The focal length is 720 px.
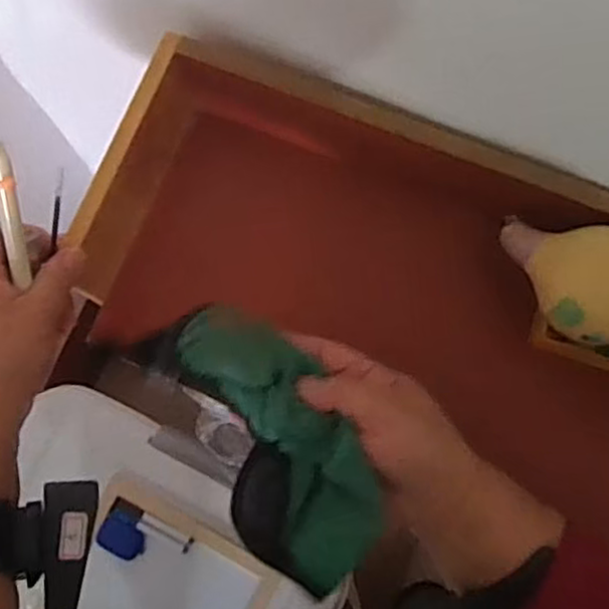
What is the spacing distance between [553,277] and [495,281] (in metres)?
0.131

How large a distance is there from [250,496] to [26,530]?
124 mm

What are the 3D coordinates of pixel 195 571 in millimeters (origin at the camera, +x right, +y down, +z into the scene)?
(-136, 332, 879)

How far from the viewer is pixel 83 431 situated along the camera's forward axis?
874mm

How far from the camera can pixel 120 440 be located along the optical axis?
889mm

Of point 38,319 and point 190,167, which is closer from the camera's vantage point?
point 38,319

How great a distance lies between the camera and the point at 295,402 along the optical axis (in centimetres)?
39.4

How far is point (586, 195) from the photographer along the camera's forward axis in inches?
16.49

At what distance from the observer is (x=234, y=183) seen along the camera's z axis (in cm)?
57.5

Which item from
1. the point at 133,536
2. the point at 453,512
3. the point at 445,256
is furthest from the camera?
the point at 133,536

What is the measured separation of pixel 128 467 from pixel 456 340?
0.495 m

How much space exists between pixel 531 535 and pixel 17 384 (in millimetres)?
284

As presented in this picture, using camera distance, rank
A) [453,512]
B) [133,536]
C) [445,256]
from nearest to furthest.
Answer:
[453,512]
[445,256]
[133,536]

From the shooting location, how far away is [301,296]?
608mm

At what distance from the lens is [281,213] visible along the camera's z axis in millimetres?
586

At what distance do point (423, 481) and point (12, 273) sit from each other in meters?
0.254

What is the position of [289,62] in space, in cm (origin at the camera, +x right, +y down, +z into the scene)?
(-0.9, -14.7, 43.9)

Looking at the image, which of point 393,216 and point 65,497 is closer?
point 65,497

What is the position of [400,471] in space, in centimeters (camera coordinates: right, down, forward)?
(5.1, 8.9, 38.1)

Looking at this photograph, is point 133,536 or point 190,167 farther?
point 133,536

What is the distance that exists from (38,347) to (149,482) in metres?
0.535

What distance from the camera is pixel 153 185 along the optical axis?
0.498 metres

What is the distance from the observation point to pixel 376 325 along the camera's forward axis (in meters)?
0.600
